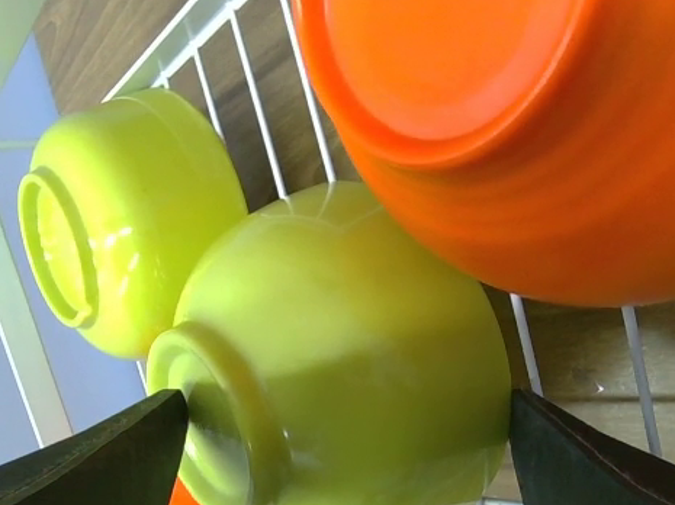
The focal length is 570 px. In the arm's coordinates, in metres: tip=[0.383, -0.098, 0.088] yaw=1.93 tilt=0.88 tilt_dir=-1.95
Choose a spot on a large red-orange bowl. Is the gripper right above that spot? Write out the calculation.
Large red-orange bowl: pixel (555, 124)
Going straight down, the gripper lands at: (345, 405)
Gap right in the picture ≈ 0.063 m
Gap up in the picture ≈ 0.067 m
Picture right, in the arm's axes = (cos(yaw), sin(yaw)) = (cos(1.93), sin(1.93)) = (-0.352, 0.936)
Picture up, in the arm's axes = (-sin(yaw), cos(yaw)) = (-0.936, -0.352)
Move = gap right × picture right + gap up × picture up = 0.063 × (-0.352, 0.936) + 0.067 × (-0.936, -0.352) = (-0.085, 0.035) m
New position = tip + move = (0.383, -0.098) + (-0.085, 0.035) = (0.298, -0.063) m
Length of the move = √((-0.085)² + 0.035²) = 0.092 m
Lined up (within 0.02 m)? 0.092 ≥ 0.02, so no
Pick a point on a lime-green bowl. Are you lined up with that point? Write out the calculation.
Lime-green bowl: pixel (352, 341)
Going straight down, the gripper lands at: (345, 405)
Gap right in the picture ≈ 0.012 m
Gap up in the picture ≈ 0.022 m
Picture right, in the arm's axes = (cos(yaw), sin(yaw)) = (cos(1.93), sin(1.93)) = (-0.352, 0.936)
Picture up, in the arm's axes = (-sin(yaw), cos(yaw)) = (-0.936, -0.352)
Move = gap right × picture right + gap up × picture up = 0.012 × (-0.352, 0.936) + 0.022 × (-0.936, -0.352) = (-0.025, 0.003) m
New position = tip + move = (0.383, -0.098) + (-0.025, 0.003) = (0.358, -0.095) m
Length of the move = √((-0.025)² + 0.003²) = 0.025 m
Lined up (within 0.02 m)? 0.025 ≥ 0.02, so no
